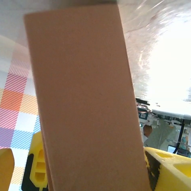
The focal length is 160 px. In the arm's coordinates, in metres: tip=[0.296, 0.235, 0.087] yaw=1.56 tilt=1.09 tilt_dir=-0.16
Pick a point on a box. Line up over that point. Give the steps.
Box: pixel (83, 104)
Going straight down, the gripper lands at: (109, 32)
Error right in the image ≈ -0.005 m
Error up in the image ≈ 0.027 m (as if seen from straight overhead; perspective puts the point's pixel below the landing spot)
Image right, in the arm's axes = (cos(yaw), sin(yaw)) = (cos(1.56), sin(1.56)) = (0.011, 1.000)
Image up, in the arm's axes = (-sin(yaw), cos(yaw)) = (-1.000, 0.011)
Move = error right · image right + error up · image up = -0.005 · (0.011, 1.000) + 0.027 · (-1.000, 0.011) = (-0.027, -0.005) m
Target = tip + move = (0.296, 0.235) + (-0.027, -0.005) = (0.269, 0.230) m
Length of the move = √((-0.027)² + (-0.005)²) = 0.027 m
Already lined up (within 0.02 m)? 0.027 ≥ 0.02, so no
